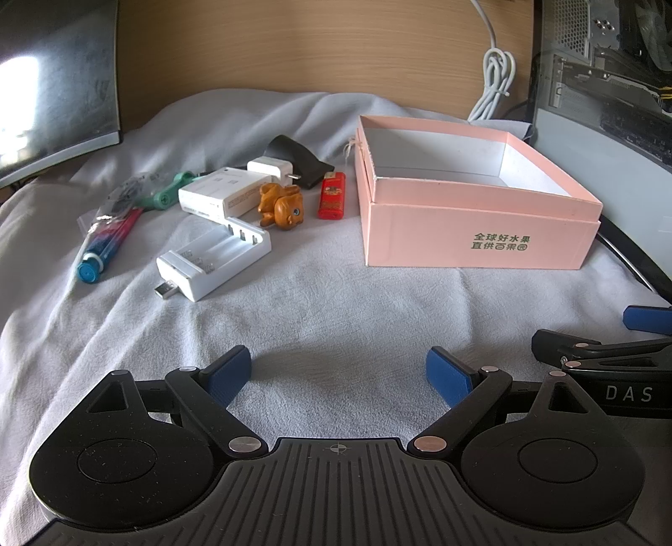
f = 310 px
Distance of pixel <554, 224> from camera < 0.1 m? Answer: No.
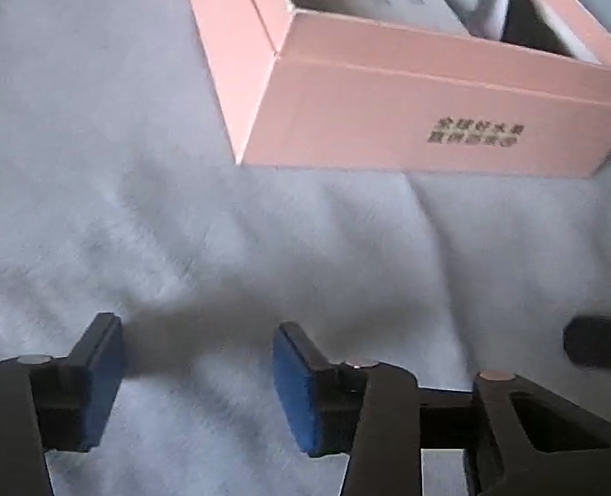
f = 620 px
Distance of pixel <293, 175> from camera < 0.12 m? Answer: No.
